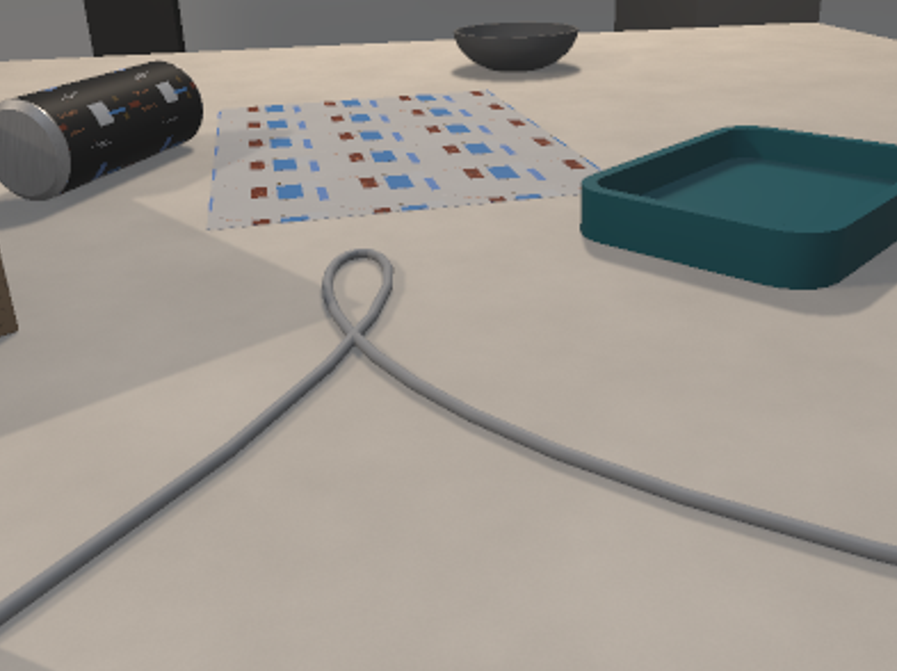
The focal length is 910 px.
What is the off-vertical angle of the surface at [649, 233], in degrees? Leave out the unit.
0

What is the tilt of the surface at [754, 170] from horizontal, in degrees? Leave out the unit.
1

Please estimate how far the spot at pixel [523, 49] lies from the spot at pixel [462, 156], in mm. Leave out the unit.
275

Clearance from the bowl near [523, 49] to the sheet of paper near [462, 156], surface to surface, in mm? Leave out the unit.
65

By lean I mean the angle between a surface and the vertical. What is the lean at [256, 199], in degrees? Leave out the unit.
90

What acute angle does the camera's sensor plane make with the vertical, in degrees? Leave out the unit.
25

